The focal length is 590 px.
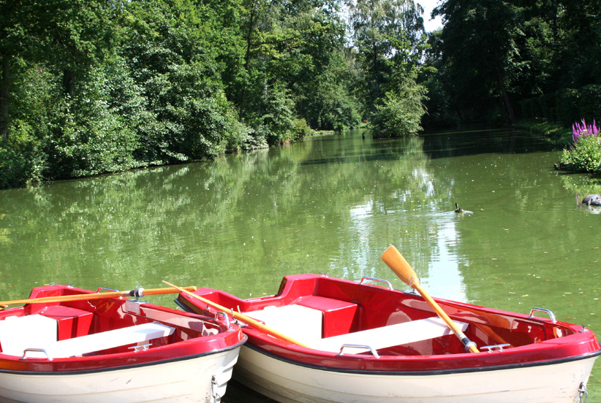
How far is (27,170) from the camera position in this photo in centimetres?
2415

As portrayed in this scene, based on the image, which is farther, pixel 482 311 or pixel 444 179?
pixel 444 179

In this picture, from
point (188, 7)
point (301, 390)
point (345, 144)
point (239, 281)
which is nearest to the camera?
point (301, 390)

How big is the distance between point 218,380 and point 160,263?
19.3 feet

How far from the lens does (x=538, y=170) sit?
708 inches

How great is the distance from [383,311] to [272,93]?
39040mm

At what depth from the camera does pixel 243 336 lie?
14.8 feet

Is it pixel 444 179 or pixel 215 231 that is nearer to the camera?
pixel 215 231

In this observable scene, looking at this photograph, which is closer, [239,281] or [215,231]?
[239,281]

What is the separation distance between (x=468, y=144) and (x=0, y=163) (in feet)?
73.9

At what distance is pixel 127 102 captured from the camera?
1188 inches

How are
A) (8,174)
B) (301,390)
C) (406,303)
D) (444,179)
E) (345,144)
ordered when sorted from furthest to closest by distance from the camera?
(345,144)
(8,174)
(444,179)
(406,303)
(301,390)

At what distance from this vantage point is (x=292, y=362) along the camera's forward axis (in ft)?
14.6

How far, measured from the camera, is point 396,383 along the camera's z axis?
3.97m

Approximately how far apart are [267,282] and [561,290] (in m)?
3.84

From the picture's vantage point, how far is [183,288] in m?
5.74

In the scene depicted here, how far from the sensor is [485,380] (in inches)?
147

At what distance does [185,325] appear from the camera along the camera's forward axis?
5034 millimetres

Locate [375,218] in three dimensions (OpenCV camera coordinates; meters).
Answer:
(1.59, 0.36, 12.48)

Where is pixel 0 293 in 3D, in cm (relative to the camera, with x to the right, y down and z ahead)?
(-439, 134, 866)

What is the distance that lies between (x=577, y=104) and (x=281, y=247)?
22821 millimetres

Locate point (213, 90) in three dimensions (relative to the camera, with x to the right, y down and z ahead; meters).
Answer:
(-5.02, -6.46, 34.39)

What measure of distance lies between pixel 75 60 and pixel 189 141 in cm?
944
